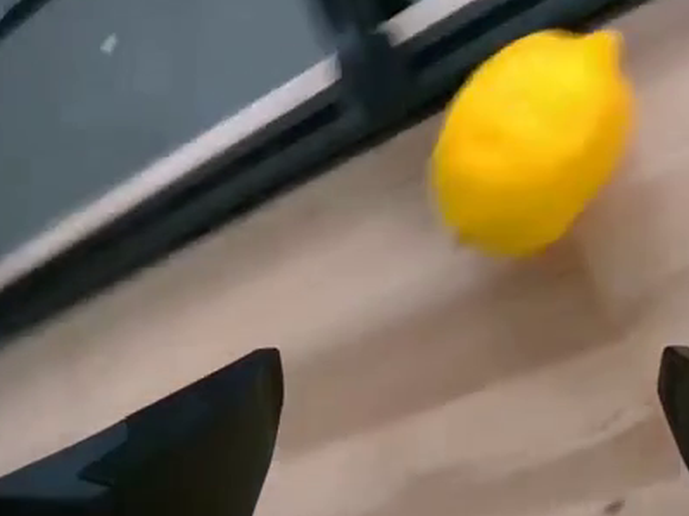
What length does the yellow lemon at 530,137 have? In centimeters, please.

around 6.9 centimeters

